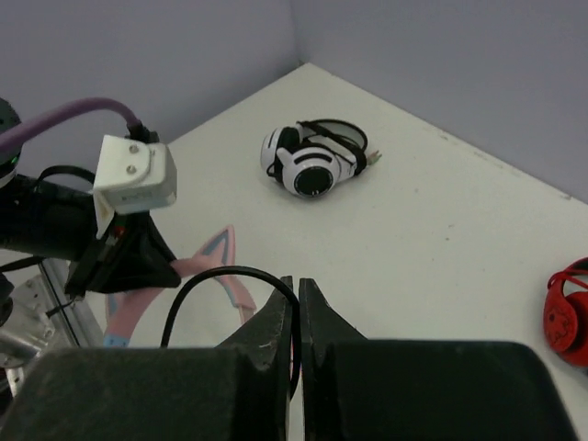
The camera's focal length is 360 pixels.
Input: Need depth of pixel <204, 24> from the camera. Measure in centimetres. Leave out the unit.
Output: 73.4
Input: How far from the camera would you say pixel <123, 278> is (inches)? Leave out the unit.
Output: 12.5
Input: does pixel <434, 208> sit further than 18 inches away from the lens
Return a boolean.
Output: True
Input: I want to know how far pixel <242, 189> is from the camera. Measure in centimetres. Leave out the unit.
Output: 67.4
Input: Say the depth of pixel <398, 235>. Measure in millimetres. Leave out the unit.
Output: 576
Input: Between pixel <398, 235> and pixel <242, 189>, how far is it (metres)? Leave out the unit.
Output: 0.293
